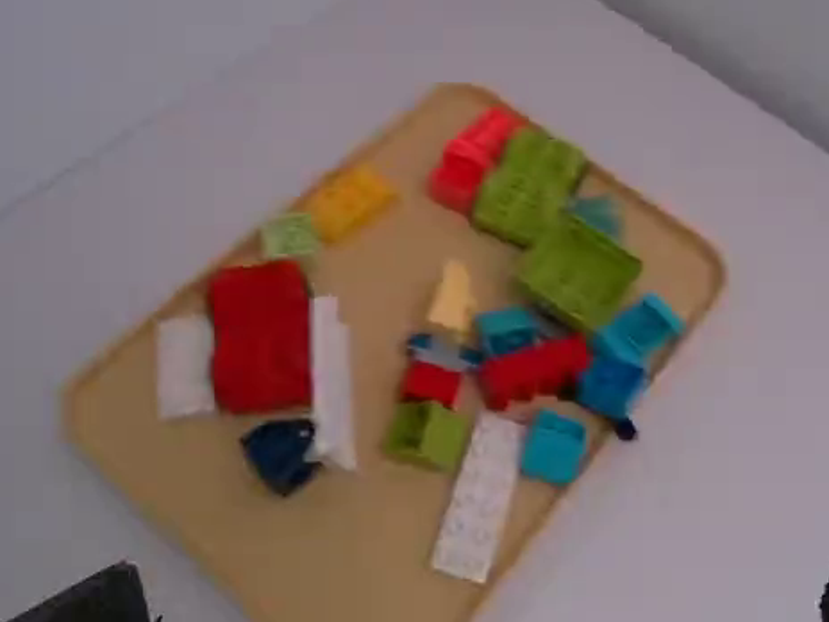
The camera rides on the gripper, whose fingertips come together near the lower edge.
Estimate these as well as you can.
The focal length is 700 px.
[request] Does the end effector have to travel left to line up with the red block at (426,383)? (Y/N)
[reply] Y
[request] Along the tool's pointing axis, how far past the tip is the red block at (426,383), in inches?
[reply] Estimated 11.3 inches.
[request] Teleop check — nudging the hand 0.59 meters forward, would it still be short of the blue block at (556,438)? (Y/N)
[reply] N
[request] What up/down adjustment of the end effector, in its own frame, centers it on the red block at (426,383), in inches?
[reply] In the gripper's own frame, the vertical correction needed to align with the red block at (426,383) is 5.0 inches down.
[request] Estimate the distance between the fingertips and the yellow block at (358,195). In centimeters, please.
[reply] Looks like 41.6 centimeters.
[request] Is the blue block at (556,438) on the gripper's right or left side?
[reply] Going by the photo, right.
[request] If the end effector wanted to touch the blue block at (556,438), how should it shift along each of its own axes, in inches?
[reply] Shift 1.6 inches to the right, 6.0 inches down and 10.6 inches forward.
